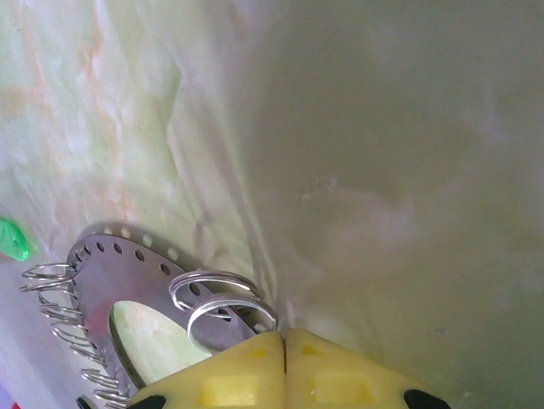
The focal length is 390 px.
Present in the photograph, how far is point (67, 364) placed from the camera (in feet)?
0.87

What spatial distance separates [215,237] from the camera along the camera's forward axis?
9.9cm

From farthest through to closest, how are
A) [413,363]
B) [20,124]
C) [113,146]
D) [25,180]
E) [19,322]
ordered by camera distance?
[19,322] → [25,180] → [20,124] → [113,146] → [413,363]

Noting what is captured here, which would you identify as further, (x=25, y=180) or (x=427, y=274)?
(x=25, y=180)

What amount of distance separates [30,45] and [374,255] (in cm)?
11.3

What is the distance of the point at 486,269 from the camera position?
0.196ft

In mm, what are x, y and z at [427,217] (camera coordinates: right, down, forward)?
(25, 2, 62)

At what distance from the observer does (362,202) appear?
6.8cm

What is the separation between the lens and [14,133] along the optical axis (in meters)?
0.15

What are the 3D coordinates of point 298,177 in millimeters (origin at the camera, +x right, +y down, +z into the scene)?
(5, -5, 74)

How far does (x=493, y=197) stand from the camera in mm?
55

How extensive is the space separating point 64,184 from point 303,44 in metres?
0.11

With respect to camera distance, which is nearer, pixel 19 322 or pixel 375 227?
pixel 375 227

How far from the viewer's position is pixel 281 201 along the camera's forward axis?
0.08 m

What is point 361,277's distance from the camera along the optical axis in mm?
76

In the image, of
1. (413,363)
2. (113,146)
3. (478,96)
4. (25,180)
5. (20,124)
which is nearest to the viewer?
(478,96)

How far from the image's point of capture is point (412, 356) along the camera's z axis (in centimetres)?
7.7

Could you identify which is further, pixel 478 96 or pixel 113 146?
pixel 113 146

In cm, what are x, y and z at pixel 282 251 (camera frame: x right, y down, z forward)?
(0.2, 1.0, 8.6)

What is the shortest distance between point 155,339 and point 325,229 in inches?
4.17

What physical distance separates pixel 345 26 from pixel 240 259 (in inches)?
2.35

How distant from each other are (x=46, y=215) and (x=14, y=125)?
1.58 inches

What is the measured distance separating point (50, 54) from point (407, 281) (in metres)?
0.11
